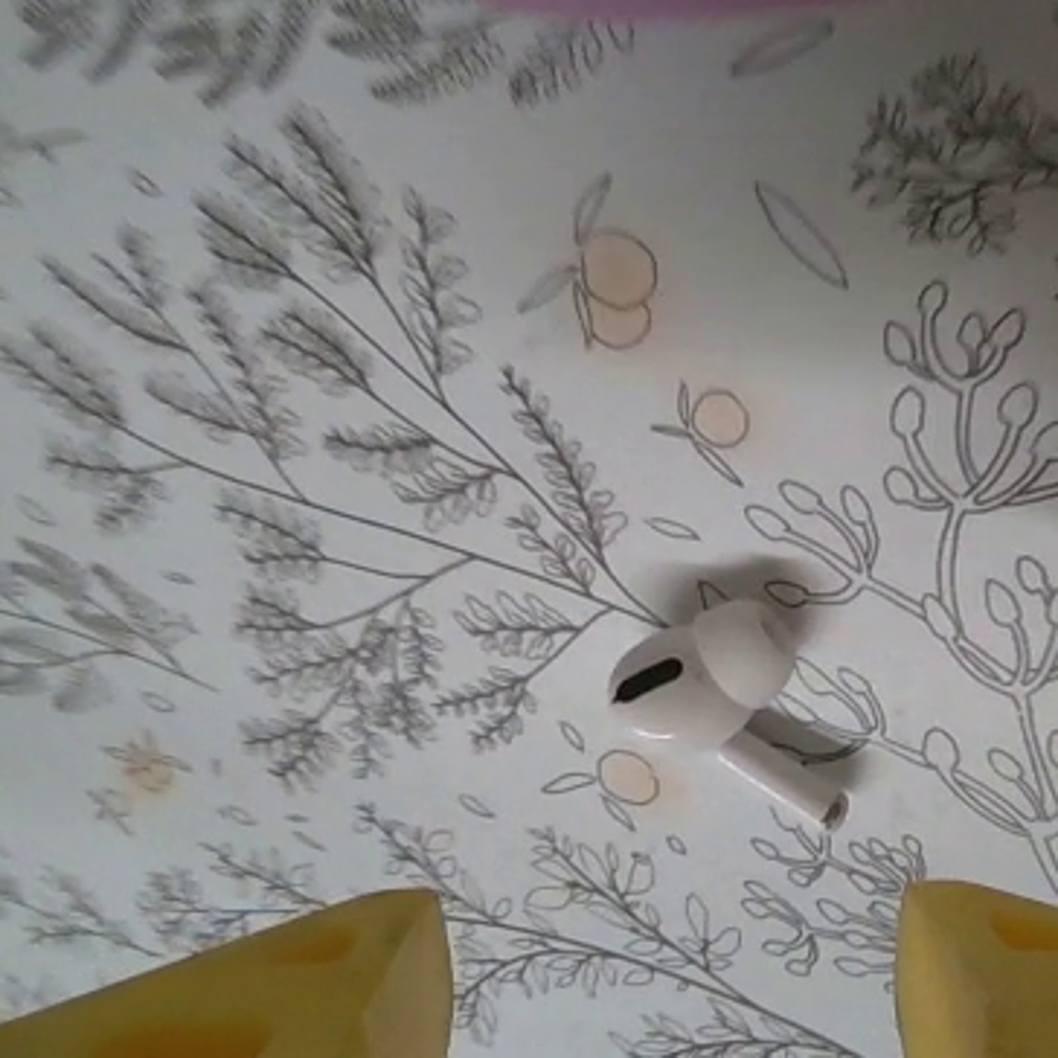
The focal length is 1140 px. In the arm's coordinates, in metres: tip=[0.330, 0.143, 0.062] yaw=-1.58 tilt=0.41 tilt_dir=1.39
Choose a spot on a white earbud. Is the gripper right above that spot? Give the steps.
White earbud: pixel (693, 681)
Where the gripper would land: (833, 659)
Gap right in the image ≈ -0.014 m
Gap up in the image ≈ 0.001 m
Image right, in the arm's axes = (cos(yaw), sin(yaw)) = (cos(-1.58), sin(-1.58)) = (-0.009, -1.000)
Image up, in the arm's axes = (-sin(yaw), cos(yaw)) = (1.000, -0.009)
Move = gap right × image right + gap up × image up = -0.014 × (-0.009, -1.000) + 0.001 × (1.000, -0.009) = (0.001, 0.014) m
Goal = tip + move = (0.330, 0.143) + (0.001, 0.014) = (0.331, 0.157) m
Distance to move = √(0.001² + 0.014²) = 0.014 m
Lined up (within 0.02 m)? 0.014 < 0.02, so yes
